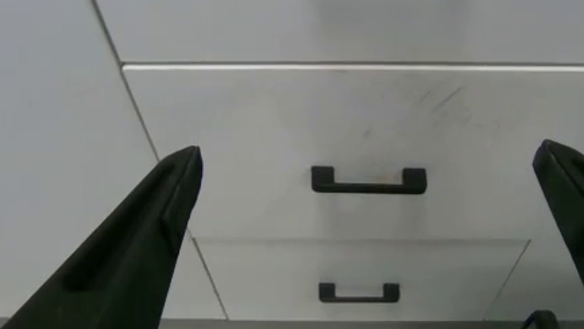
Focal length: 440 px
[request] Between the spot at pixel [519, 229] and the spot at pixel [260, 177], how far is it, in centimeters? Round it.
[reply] about 28 centimeters
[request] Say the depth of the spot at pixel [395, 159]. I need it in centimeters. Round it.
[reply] about 39 centimeters
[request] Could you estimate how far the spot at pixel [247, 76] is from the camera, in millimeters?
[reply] about 347 millimeters
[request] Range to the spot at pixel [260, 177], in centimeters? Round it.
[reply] about 42 centimeters
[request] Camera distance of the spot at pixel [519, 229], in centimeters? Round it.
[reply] about 45 centimeters
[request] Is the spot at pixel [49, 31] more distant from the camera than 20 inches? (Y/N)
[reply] N
